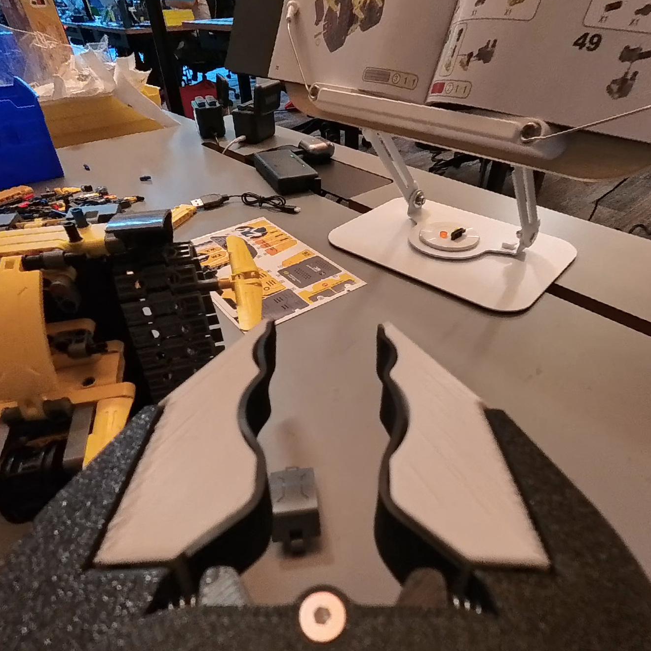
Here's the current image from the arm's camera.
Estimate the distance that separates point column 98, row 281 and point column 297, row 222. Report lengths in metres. 0.318
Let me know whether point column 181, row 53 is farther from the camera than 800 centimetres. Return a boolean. false
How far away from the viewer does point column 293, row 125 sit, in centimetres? 366.5
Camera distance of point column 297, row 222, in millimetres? 494
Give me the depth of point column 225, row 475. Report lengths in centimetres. 7.4
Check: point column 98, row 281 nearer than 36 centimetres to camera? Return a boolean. true
